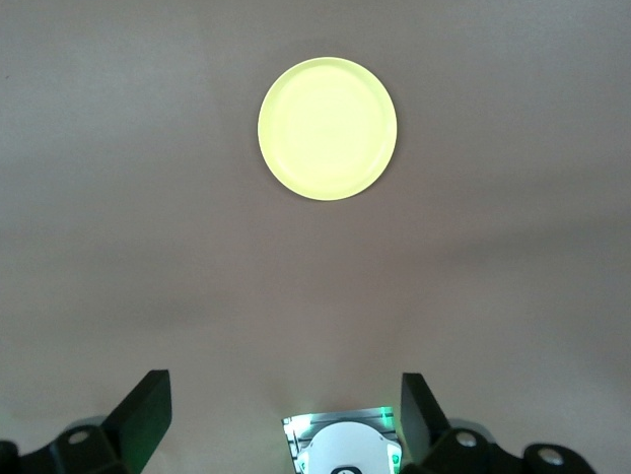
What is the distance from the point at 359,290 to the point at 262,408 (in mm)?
285

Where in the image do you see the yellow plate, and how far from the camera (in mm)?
(328, 128), 535 mm

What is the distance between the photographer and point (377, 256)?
59.2 centimetres

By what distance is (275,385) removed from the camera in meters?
0.67

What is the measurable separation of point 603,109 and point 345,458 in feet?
2.05

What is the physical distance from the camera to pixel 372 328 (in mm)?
630

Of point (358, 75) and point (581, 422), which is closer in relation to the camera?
point (358, 75)

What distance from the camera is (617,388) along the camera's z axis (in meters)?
0.64

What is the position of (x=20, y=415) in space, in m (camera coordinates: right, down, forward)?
(-0.547, 0.332, 0.720)

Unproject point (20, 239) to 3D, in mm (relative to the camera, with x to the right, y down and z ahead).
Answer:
(-461, 3, 608)

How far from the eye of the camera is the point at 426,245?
58.3 centimetres

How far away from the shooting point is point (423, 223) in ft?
1.88

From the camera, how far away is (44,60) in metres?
0.53

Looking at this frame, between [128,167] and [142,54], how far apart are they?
6.14 inches

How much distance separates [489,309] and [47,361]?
29.63 inches

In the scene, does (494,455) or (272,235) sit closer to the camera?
(494,455)

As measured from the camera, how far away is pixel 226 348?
0.66m

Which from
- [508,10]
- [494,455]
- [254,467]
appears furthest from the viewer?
[254,467]
